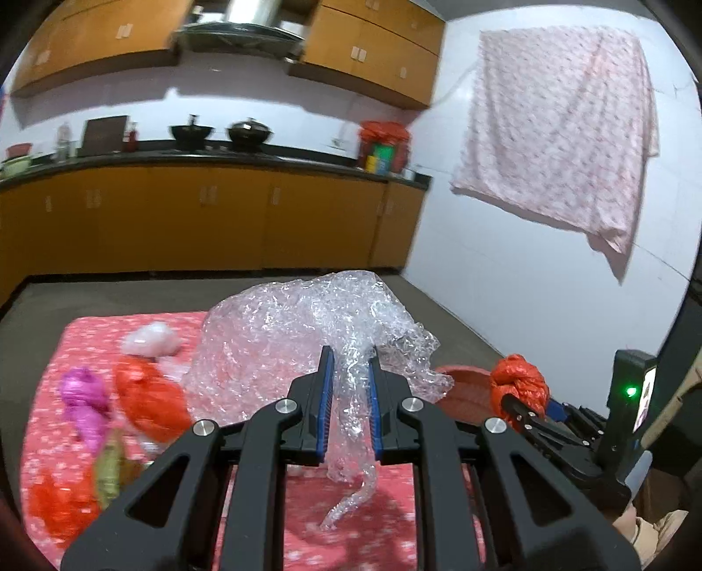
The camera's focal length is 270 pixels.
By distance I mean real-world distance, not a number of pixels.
Question: how far the spot at (204, 286) from the spot at (173, 476)
Roughly is fine.
Answer: Approx. 1660 mm

Question: What distance separates the spot at (204, 286) from the camera? Roughly is fine.
Answer: Approx. 1473 mm

Question: What's the z-distance of the spot at (368, 226) from the camera? Roughly is fine.
Answer: Approx. 1897 mm

